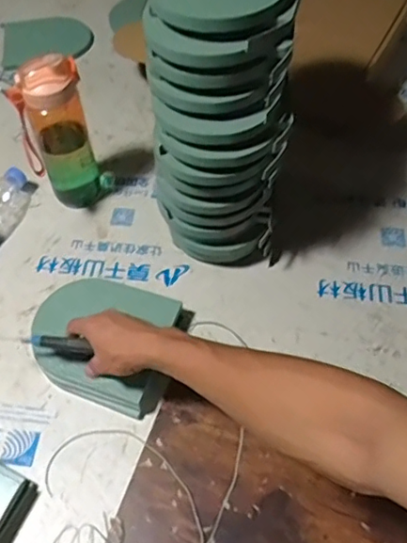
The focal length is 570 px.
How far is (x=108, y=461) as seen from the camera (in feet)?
2.184

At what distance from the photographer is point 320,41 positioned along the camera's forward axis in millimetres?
1079

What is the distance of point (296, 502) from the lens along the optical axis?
636 millimetres

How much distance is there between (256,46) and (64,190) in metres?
0.415

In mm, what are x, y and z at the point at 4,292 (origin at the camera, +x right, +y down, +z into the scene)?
(-280, 29, 792)

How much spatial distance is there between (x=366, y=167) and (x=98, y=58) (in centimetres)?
54.5

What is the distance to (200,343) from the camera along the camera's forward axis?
1.815 feet

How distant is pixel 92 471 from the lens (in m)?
0.660

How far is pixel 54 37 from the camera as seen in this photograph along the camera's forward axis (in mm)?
1131

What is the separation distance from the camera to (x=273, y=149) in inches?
24.51

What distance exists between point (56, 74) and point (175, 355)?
39.4 centimetres

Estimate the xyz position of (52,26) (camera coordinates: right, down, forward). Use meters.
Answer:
(-0.307, -0.496, 1.128)

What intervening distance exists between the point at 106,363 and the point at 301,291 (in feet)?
0.994

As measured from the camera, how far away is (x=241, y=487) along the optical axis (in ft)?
2.114

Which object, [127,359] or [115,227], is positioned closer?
[127,359]

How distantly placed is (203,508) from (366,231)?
0.466 meters

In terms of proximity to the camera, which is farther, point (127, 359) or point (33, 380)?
point (33, 380)

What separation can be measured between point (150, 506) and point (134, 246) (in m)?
0.360

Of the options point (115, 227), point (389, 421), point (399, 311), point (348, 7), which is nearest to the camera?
point (389, 421)

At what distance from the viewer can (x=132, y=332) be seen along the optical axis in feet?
1.949

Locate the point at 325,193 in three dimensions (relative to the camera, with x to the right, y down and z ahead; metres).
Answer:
(0.189, -0.121, 0.889)

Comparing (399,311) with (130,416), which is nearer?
(130,416)

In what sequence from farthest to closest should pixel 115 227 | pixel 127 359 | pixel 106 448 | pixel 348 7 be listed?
pixel 348 7
pixel 115 227
pixel 106 448
pixel 127 359
